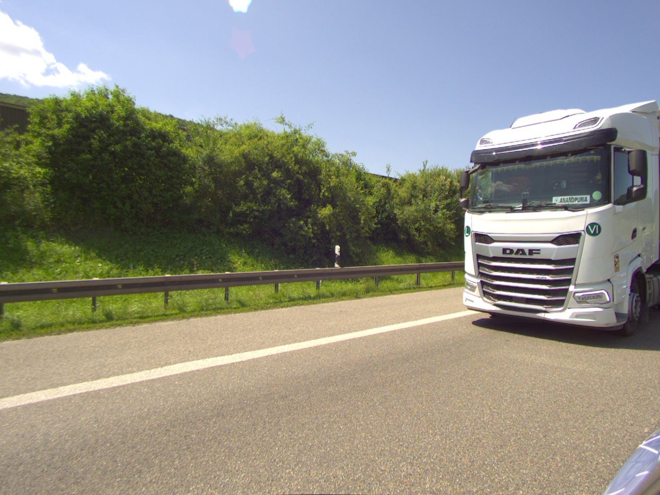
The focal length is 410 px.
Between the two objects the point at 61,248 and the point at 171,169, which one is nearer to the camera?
the point at 61,248

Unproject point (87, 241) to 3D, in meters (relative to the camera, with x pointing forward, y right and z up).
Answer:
(10.93, -6.55, 0.17)

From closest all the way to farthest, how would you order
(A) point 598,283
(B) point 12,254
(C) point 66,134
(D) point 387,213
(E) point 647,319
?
(A) point 598,283 → (E) point 647,319 → (B) point 12,254 → (C) point 66,134 → (D) point 387,213

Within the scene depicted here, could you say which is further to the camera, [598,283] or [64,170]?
[64,170]

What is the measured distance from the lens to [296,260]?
14.1m

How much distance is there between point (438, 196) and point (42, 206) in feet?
55.3

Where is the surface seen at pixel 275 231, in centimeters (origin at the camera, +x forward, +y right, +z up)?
(1487, -199, 55)

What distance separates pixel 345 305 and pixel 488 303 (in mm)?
3228

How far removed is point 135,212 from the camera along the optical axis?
39.9ft

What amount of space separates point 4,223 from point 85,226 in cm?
177

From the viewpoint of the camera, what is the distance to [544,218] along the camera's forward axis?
6.53 m

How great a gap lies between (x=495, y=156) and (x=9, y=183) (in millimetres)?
12333

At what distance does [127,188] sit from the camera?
12035mm

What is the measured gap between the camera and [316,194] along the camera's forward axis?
51.9 feet

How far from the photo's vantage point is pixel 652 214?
7255 mm

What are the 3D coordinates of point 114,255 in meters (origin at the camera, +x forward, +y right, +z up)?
(10.84, -5.76, -0.20)

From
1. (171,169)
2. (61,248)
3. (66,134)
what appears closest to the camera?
(61,248)

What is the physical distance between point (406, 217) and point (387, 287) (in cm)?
786

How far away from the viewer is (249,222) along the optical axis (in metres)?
13.9

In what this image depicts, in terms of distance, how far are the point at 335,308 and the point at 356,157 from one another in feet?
26.8

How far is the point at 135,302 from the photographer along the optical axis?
801cm

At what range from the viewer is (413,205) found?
19.3 m

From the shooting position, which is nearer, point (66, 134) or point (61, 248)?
point (61, 248)
